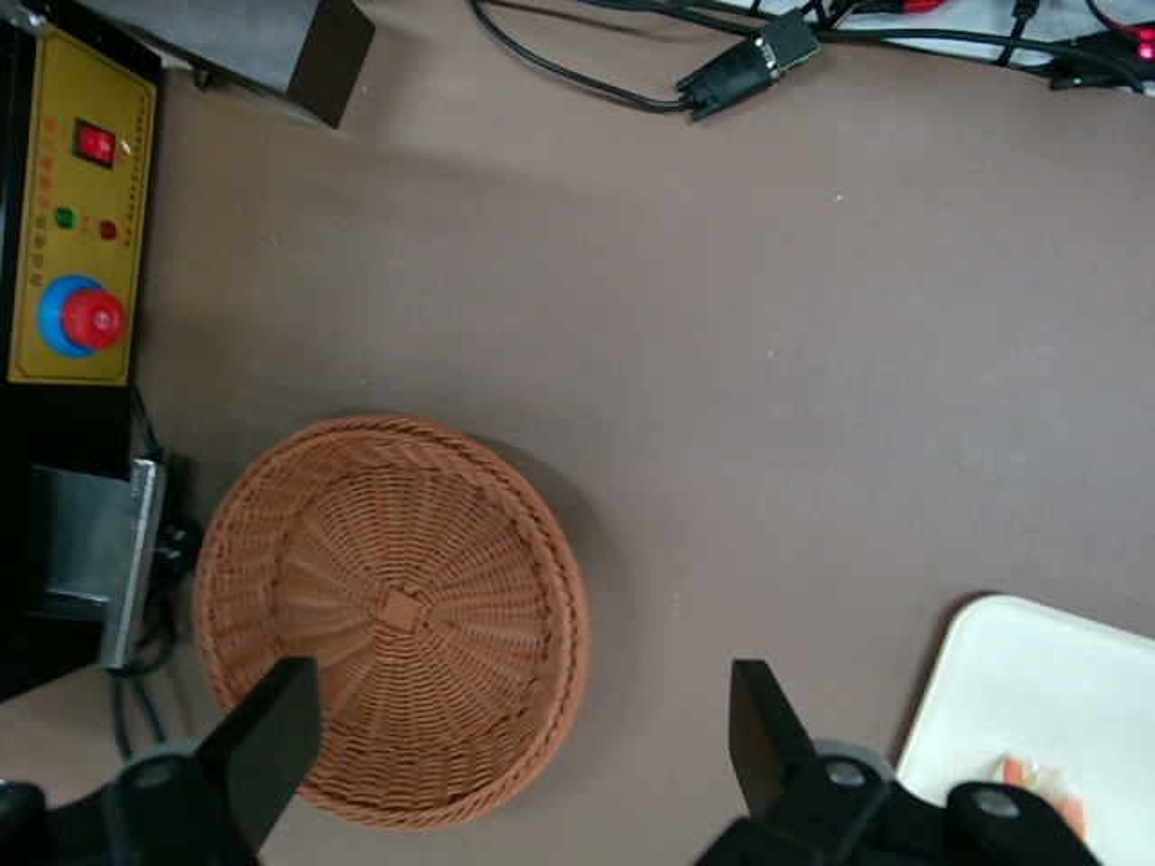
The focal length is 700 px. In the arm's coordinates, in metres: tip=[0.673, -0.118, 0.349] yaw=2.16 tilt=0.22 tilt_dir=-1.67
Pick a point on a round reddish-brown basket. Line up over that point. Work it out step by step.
Round reddish-brown basket: pixel (379, 549)
Going straight down, the gripper lands at: (643, 501)
Gap right in the image ≈ -0.195 m
Gap up in the image ≈ -0.036 m
Image right, in the arm's axes = (cos(yaw), sin(yaw)) = (cos(2.16), sin(2.16)) = (-0.556, 0.831)
Image up, in the arm's axes = (-sin(yaw), cos(yaw)) = (-0.831, -0.556)
Move = gap right * image right + gap up * image up = -0.195 * (-0.556, 0.831) + (-0.036) * (-0.831, -0.556) = (0.138, -0.142) m
New position = tip + move = (0.673, -0.118) + (0.138, -0.142) = (0.811, -0.260) m
Distance to move = sqrt(0.138^2 + (-0.142)^2) = 0.198 m
Lined up already (within 0.02 m)? 0.198 >= 0.02, so no
